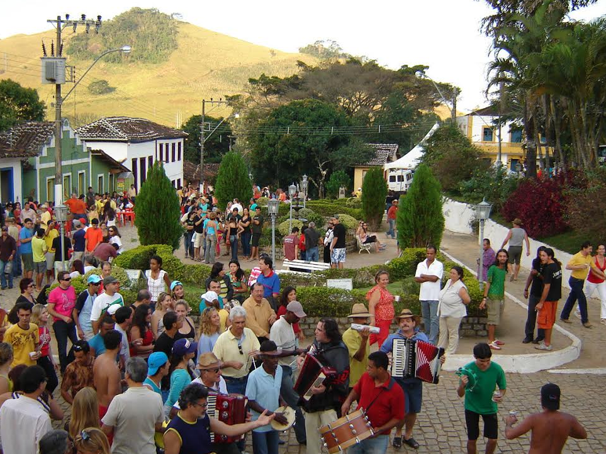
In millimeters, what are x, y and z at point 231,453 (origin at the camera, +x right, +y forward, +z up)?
(-605, 5791, -1925)

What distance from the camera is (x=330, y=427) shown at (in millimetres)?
6079

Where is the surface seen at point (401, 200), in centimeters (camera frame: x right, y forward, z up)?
(245, 1699, 65)

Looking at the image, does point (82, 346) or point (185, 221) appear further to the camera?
point (185, 221)

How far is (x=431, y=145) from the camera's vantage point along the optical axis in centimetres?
3934

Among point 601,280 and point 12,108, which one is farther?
point 12,108

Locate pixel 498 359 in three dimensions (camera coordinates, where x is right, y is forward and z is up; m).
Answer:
(2.90, 10.13, -1.96)

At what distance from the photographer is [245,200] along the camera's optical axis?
85.1 feet

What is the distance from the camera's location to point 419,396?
294 inches

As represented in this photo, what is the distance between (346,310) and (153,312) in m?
4.37

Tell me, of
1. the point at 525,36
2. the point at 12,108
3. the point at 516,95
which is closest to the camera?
the point at 525,36

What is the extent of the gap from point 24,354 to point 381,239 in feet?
64.3

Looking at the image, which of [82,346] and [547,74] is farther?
[547,74]

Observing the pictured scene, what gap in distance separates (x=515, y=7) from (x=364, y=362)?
26402mm

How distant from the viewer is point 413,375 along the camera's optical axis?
7181 mm

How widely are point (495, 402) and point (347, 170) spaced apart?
4381cm

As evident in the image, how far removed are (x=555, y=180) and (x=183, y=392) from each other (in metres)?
18.1

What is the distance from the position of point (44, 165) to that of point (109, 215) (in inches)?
232

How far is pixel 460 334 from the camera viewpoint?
39.0 feet

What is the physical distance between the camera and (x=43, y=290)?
33.4ft

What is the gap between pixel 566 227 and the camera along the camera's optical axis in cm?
1914

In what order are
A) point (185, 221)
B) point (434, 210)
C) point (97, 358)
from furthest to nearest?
point (185, 221), point (434, 210), point (97, 358)

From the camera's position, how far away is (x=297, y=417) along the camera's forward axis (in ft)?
25.1
